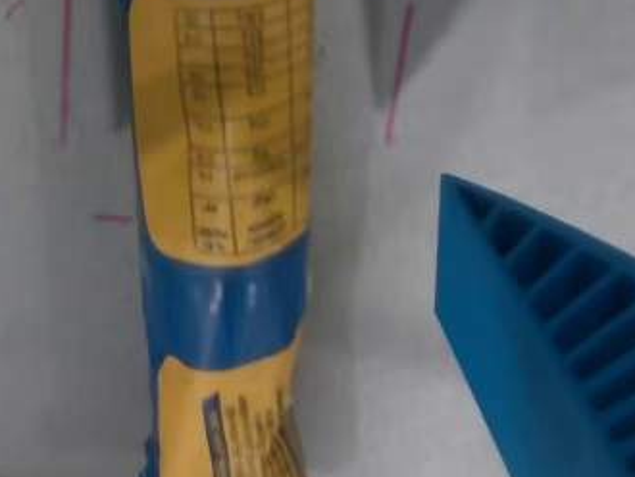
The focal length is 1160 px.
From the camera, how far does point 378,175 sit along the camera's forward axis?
237mm

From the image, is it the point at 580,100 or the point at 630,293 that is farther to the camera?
the point at 580,100

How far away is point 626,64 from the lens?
0.232m

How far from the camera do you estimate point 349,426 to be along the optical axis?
0.264 m

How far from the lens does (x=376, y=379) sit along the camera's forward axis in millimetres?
259

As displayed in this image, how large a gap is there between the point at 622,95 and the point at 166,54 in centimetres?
9.7

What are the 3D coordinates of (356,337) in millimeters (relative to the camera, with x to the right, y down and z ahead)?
(8, 21, 254)

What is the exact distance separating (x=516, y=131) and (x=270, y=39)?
0.070m

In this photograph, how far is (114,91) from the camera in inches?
8.78

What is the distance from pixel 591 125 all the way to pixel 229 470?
0.323 feet

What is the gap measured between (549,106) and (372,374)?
69 millimetres

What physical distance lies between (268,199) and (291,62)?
0.081ft

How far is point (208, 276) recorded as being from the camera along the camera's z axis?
205 millimetres

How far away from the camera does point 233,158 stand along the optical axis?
0.194m

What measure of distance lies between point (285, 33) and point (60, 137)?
0.063 meters

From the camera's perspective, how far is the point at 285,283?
211 mm

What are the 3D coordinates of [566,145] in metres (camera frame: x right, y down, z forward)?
(0.050, -0.019, 0.238)

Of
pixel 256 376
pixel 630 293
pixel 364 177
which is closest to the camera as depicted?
pixel 630 293

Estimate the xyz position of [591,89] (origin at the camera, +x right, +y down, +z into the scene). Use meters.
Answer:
(0.053, -0.029, 0.233)

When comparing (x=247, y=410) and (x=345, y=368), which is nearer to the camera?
(x=247, y=410)

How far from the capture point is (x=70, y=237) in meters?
0.236

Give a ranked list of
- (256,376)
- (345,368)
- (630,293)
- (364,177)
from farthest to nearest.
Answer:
(345,368), (364,177), (256,376), (630,293)
